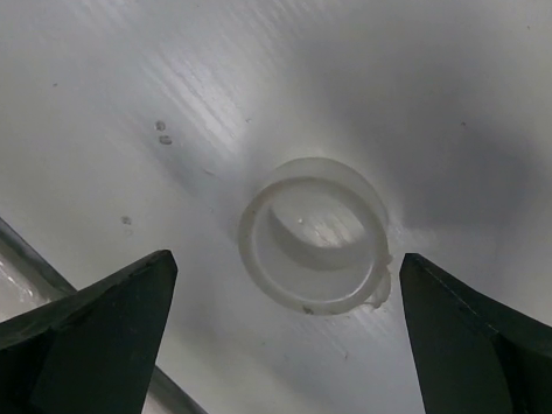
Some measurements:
What depth does the camera see the spot at 210,74 at (mm)? Roughly is fine.
Around 152 mm.
Tell me how far into the scene the spot at 14,160 sits, measured from the camera. I need it in mm. Roughly is fine.
Around 182 mm.
Which one is deeper in the image, the spot at 180,138 or the spot at 14,271?
The spot at 14,271.
Which is farther away in this picture, the spot at 339,369 or the spot at 344,207?
The spot at 339,369.
Tell me the distance between the camera and the spot at 295,215. I need it in mm. Roughly is fine.
Around 166 mm.
Tell me how far it is between the spot at 210,74 and the spot at 295,215. I need it in mm. Roughly is fine.
Around 57 mm.
